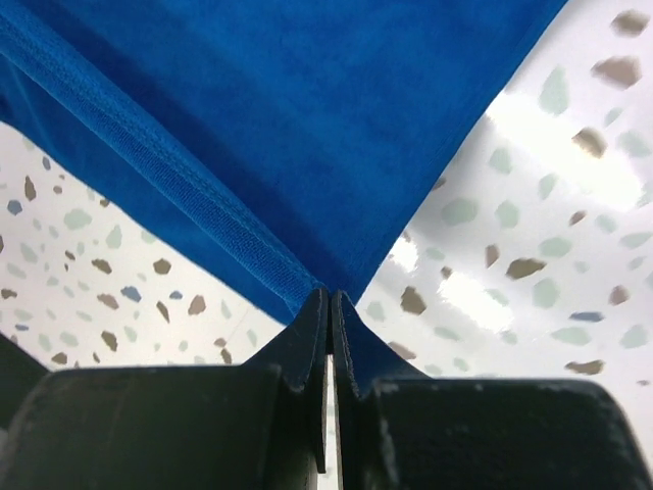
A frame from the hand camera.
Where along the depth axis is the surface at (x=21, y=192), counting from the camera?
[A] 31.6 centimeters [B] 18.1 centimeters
A
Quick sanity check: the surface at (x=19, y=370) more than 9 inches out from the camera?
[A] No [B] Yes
B
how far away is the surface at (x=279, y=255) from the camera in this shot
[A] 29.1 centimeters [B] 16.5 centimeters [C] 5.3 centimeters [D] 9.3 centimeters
B
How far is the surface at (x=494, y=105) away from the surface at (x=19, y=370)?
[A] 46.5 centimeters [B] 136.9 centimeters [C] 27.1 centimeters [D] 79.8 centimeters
A
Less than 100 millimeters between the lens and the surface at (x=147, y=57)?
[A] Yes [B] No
B
